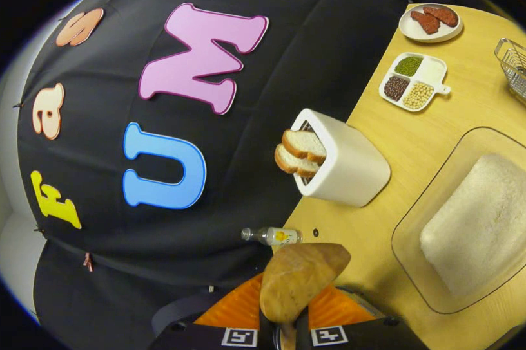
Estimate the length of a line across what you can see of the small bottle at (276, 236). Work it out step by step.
Real span ≈ 19.5 cm
Opposite edges: (241, 236), (300, 236)
Span in the image = 300 - 241 = 59 px
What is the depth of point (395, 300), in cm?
28.7
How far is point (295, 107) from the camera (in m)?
0.588
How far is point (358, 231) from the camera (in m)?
0.446
